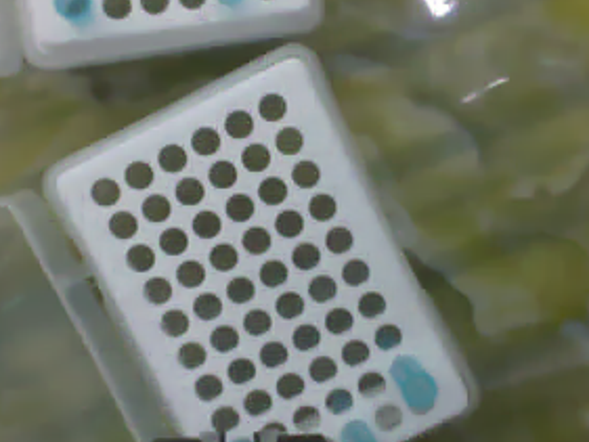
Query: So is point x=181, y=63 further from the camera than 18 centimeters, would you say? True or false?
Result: true
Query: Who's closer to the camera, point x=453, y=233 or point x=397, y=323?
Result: point x=397, y=323
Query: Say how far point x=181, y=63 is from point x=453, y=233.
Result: 11.4 centimeters
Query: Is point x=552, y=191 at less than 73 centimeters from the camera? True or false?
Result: true
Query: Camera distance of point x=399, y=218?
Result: 33.8 centimeters
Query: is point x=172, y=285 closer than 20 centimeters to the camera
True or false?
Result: false
